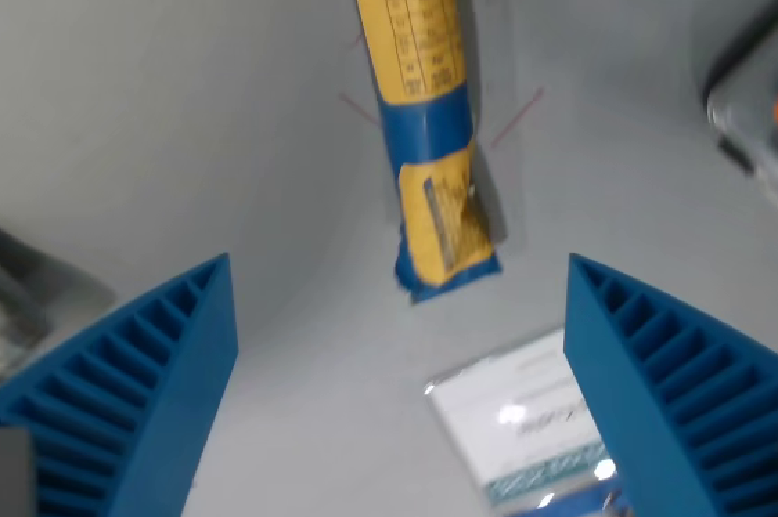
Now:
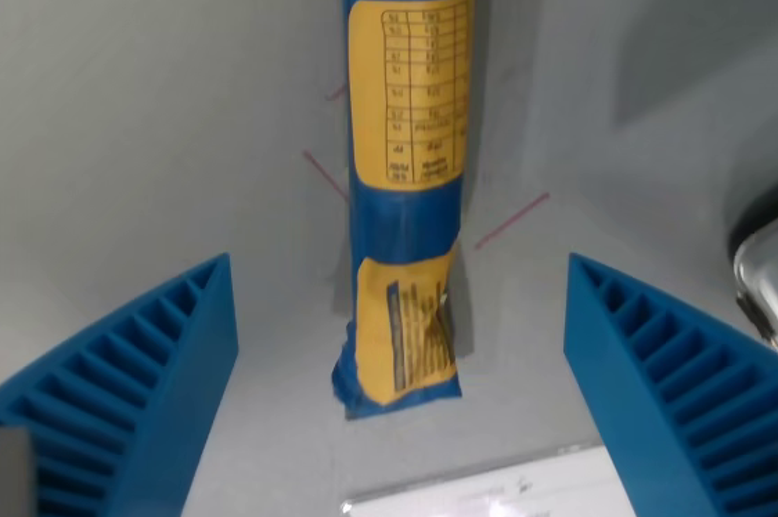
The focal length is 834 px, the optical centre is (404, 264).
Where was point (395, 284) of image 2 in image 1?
[429, 179]
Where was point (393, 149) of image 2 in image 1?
[406, 69]
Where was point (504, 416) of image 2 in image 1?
[544, 287]
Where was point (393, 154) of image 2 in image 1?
[407, 72]
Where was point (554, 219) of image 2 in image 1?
[552, 108]
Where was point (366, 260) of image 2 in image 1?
[403, 166]
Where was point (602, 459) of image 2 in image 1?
hidden
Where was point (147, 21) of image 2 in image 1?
[197, 11]
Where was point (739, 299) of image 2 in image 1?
[718, 143]
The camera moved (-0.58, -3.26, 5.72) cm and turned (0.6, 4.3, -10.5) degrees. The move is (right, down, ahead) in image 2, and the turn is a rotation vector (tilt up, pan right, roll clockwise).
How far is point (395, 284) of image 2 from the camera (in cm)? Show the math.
In image 1: (429, 179)
Lens distortion: small
Without the rotation = (429, 179) rotated by (-0.6, -4.3, 10.5) degrees = (381, 188)
Parallax in y = 188 - 284 = -96 px
Pixels from centre = 188 - 264 = -76 px
Depth = (focal length * move down - pixels from centre * move ahead) / parallax = (834 * (-3.26) - (-76) * 5.72) / (-96) = (-2718.84 - (-434.72)) / (-96) = -2284.12 / (-96) = 23.8 cm
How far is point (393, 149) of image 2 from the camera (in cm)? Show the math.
In image 1: (406, 69)
Lens distortion: small
Without the rotation = (406, 69) rotated by (-0.6, -4.3, 10.5) degrees = (378, 76)
Parallax in y = 76 - 149 = -73 px
Pixels from centre = 76 - 264 = -188 px
Depth = (focal length * move down - pixels from centre * move ahead) / parallax = (834 * (-3.26) - (-188) * 5.72) / (-73) = (-2718.84 - (-1075.36)) / (-73) = -1643.48 / (-73) = 22.5 cm
